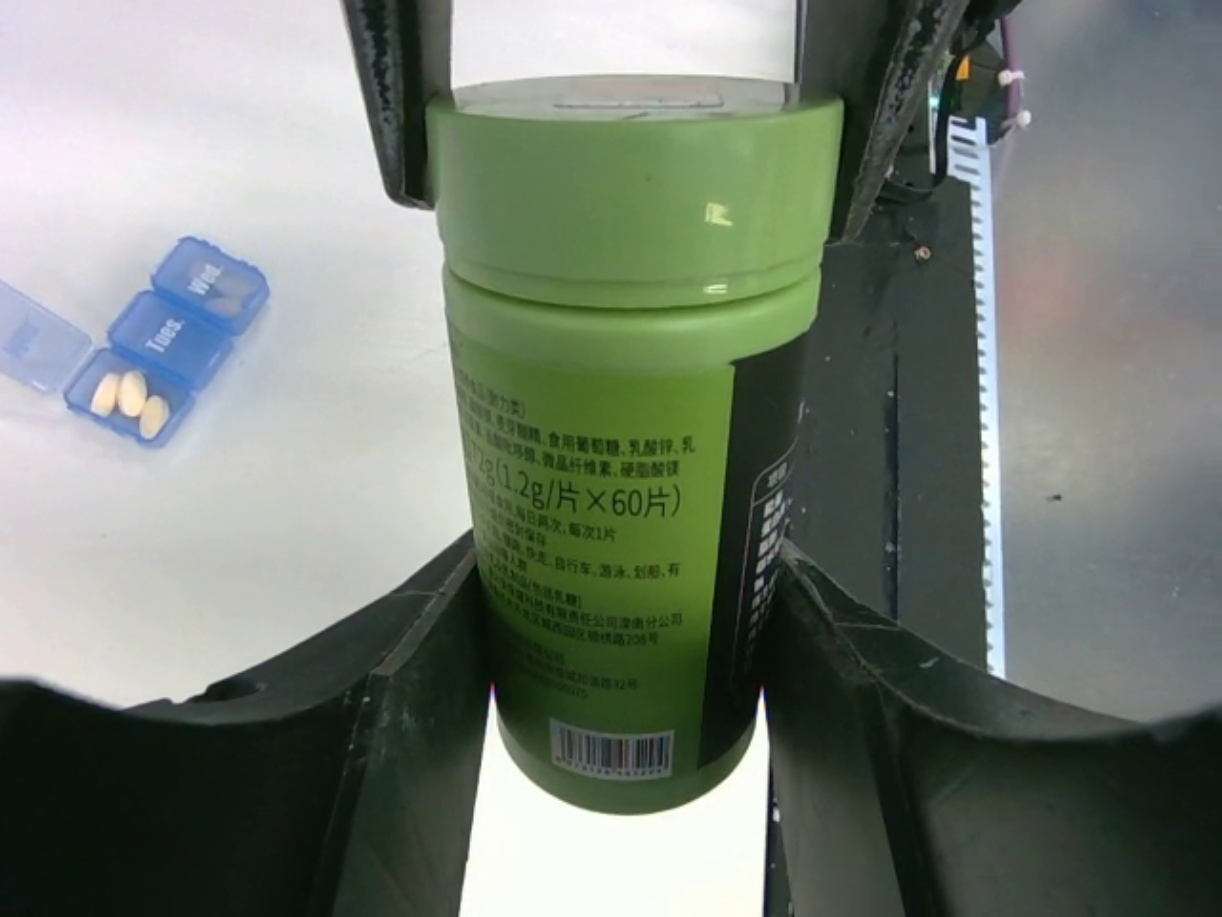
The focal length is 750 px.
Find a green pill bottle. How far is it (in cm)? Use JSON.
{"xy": [634, 220], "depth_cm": 7.2}
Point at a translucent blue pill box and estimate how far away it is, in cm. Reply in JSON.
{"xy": [134, 386], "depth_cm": 30.7}
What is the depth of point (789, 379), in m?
0.091
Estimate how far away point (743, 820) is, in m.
0.343
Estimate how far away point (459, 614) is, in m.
0.109
